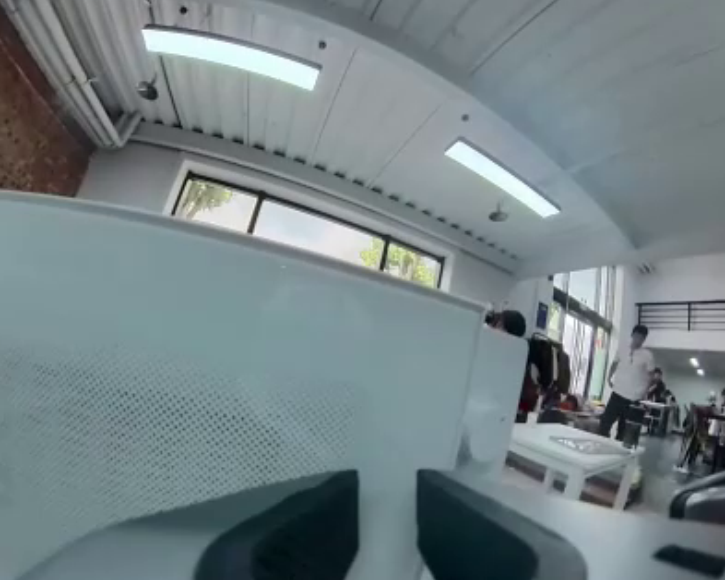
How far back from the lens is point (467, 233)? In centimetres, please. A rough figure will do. 375 cm
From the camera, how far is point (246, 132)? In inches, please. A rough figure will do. 104 in
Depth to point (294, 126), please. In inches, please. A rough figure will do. 98 in
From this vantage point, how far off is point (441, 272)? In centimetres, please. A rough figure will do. 387 cm
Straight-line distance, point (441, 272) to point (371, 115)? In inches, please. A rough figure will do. 91 in
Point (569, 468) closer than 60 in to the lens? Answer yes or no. yes
